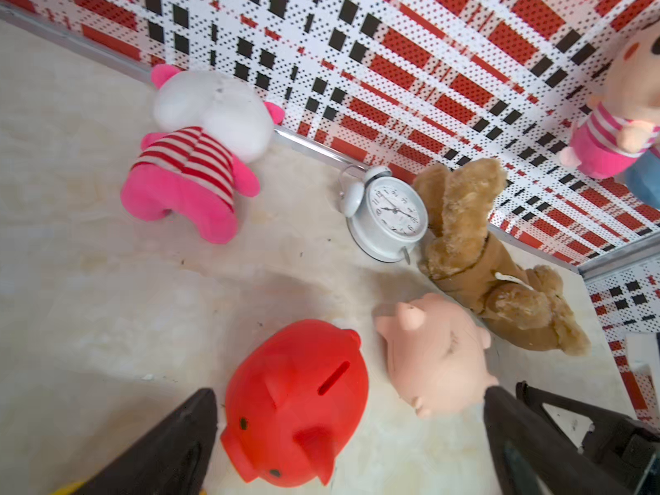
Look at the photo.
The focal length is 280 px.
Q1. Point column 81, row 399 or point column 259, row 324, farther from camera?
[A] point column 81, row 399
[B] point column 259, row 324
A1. [B]

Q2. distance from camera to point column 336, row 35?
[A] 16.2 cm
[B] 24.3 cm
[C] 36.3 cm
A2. [C]

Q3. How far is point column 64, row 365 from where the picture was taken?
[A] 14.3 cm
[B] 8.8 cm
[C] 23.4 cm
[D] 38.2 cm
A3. [C]

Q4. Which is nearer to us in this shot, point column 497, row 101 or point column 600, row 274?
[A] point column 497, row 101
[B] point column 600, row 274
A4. [A]

